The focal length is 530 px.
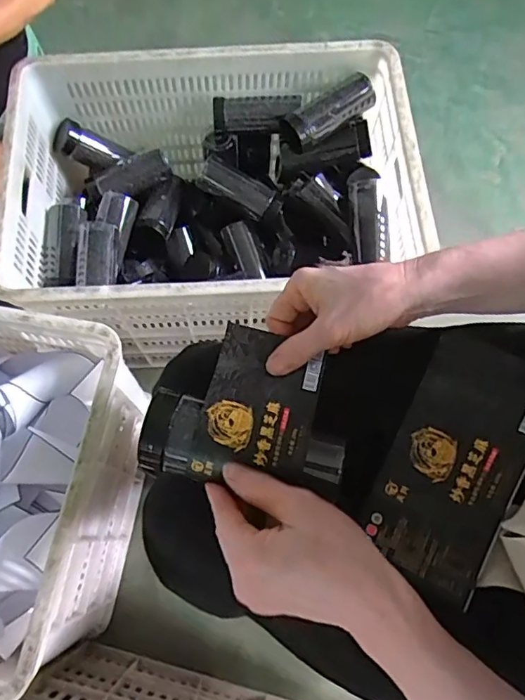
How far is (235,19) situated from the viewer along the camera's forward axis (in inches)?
49.63

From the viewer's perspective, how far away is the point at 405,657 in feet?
1.060

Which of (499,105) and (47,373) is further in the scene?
(499,105)

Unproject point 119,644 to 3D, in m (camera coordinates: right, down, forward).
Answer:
(-0.233, 0.476, 0.877)

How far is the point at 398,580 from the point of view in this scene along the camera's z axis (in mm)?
337

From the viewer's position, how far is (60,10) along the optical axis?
48.48 inches

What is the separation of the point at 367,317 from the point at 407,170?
19.07 inches

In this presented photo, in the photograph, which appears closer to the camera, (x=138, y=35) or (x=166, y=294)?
(x=166, y=294)

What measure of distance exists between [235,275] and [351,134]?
1.015 feet

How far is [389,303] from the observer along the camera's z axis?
1.278 ft

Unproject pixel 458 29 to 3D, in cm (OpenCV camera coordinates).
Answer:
(49.5, -81.0, 133.4)

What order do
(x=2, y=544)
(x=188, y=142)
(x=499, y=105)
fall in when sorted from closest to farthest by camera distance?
(x=2, y=544) → (x=188, y=142) → (x=499, y=105)

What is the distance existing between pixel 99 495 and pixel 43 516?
0.073 meters

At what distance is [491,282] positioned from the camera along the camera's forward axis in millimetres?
387

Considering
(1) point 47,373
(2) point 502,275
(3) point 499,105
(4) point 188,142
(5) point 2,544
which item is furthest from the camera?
(3) point 499,105

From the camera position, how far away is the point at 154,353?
956 mm

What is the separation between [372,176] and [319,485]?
2.098 feet

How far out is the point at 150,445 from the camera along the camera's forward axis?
1.366 ft

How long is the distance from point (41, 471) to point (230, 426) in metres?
0.374

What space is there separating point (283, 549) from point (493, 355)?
0.745 feet

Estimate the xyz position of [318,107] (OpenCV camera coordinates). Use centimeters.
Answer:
(9.0, -38.8, 84.4)

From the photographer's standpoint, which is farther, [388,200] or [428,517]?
[388,200]

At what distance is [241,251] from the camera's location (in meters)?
0.938
